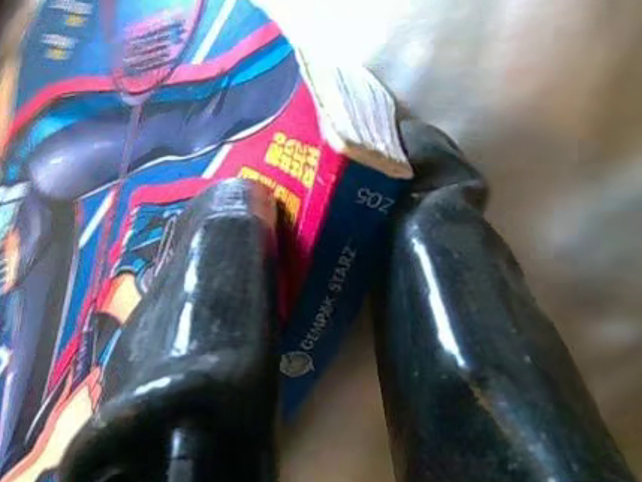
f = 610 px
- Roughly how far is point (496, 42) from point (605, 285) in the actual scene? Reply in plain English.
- Somewhere around 4.3 cm.
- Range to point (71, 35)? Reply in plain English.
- Point (71, 35) sits about 18.1 cm away.
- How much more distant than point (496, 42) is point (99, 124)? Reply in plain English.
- Point (99, 124) is 7.1 cm farther back.
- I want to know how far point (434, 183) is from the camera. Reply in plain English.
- The camera is 8.4 cm from point (434, 183).
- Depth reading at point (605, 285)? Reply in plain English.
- Around 9.9 cm.
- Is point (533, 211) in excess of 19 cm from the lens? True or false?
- False
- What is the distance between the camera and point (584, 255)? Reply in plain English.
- Estimated at 9.6 cm.
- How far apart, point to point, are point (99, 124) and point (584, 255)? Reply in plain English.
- It's about 13.2 cm.
